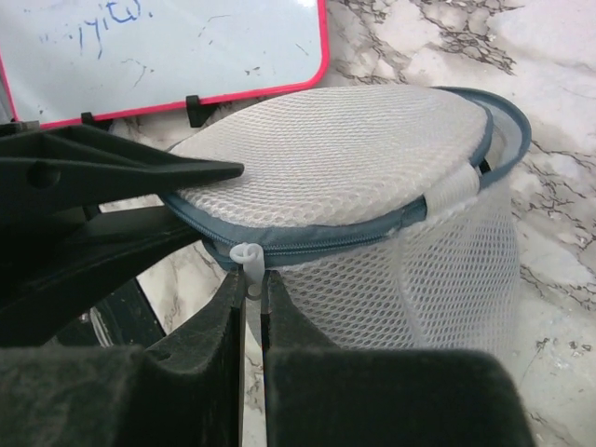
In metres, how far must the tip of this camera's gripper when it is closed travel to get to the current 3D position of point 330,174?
0.049

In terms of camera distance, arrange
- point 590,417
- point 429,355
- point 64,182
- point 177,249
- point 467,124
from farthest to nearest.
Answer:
point 590,417, point 467,124, point 177,249, point 64,182, point 429,355

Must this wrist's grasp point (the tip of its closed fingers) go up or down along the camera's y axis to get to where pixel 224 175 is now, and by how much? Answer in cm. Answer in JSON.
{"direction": "up", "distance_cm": 3.8}

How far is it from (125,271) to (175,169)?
4.2 cm

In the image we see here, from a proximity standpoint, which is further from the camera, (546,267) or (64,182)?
(546,267)

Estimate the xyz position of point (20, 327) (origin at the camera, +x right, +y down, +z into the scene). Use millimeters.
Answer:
(-83, 31, 115)

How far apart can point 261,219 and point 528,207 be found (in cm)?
23.4

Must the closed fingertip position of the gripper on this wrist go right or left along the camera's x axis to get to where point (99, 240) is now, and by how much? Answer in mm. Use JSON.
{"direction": "left", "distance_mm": 57}

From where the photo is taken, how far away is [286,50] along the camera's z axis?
13.79 inches

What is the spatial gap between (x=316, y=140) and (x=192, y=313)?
257mm

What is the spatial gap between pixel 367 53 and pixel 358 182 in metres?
0.261

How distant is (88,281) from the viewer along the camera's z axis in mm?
131

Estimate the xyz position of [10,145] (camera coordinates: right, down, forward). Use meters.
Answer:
(-0.098, -0.026, 0.130)

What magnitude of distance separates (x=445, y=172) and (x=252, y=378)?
0.140m

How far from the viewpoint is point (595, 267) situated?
0.894 ft

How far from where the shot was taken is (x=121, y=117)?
1.562 ft

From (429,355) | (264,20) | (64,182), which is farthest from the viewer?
(264,20)

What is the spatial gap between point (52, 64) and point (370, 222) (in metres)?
0.466

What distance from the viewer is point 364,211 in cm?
14.4

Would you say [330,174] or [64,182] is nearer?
[64,182]

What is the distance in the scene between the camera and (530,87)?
312 mm

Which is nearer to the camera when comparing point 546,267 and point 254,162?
point 254,162

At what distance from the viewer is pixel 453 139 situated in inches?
7.03

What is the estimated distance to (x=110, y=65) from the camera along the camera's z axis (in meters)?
0.417

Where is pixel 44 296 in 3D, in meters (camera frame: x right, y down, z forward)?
(-0.079, 0.023, 0.120)

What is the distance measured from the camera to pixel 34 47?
17.63 inches

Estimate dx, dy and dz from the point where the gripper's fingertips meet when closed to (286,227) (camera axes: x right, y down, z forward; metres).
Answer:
(0.012, -0.018, -0.009)
